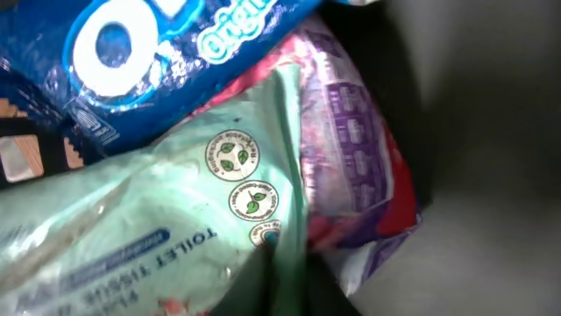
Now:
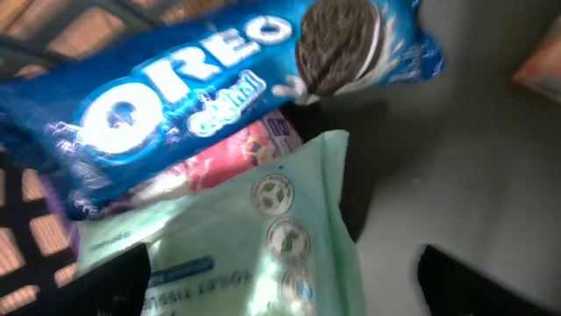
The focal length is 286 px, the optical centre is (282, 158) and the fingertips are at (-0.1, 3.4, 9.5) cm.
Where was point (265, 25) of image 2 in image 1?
out of view
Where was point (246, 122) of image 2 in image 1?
[276, 35]
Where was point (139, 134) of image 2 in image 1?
[138, 68]
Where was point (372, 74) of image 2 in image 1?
out of view
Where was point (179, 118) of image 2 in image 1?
[182, 39]
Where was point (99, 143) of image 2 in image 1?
[95, 84]
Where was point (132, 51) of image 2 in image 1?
out of view
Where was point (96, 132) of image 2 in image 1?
[88, 69]
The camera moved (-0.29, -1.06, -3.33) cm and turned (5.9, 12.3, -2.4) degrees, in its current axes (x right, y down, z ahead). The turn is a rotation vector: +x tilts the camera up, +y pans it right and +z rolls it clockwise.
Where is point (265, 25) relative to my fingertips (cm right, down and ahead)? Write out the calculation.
Same point in image 1: out of view, so can't triangulate
Estimated depth ≈ 11.2 cm
Right of the camera = (x - centre x) · depth / focal length = (265 - 282) · 11.2 / 286 = -0.7 cm
Down from the camera = (y - centre y) · depth / focal length = (25 - 158) · 11.2 / 286 = -5.2 cm
Offset = (right, down, depth) - fingertips = (-0.7, -5.2, 11.2) - (-0.1, 3.4, 9.5) = (-0.6, -8.6, 1.7) cm
Between the fingers? no
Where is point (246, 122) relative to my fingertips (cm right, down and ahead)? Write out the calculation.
Same point in image 1: (276, 35)
Lens distortion: small
Without the rotation = (276, 35) rotated by (-5.9, -12.3, 2.4) degrees = (219, 65)
Parallax in y = 65 - 122 = -57 px
Pixels from centre = 65 - 158 = -93 px
Depth = (focal length · move down - pixels from centre · move ahead) / parallax = (286 · (-1.06) - (-93) · (-3.33)) / (-57) = (-303.16 - 309.69) / (-57) = -612.85 / (-57) = 10.8 cm
Right of the camera = (x - centre x) · depth / focal length = (246 - 282) · 10.8 / 286 = -1.4 cm
Down from the camera = (y - centre y) · depth / focal length = (122 - 158) · 10.8 / 286 = -1.4 cm
Offset = (right, down, depth) - fingertips = (-1.4, -1.4, 10.8) - (-0.1, 3.4, 9.5) = (-1.3, -4.8, 1.3) cm
Between the fingers? no
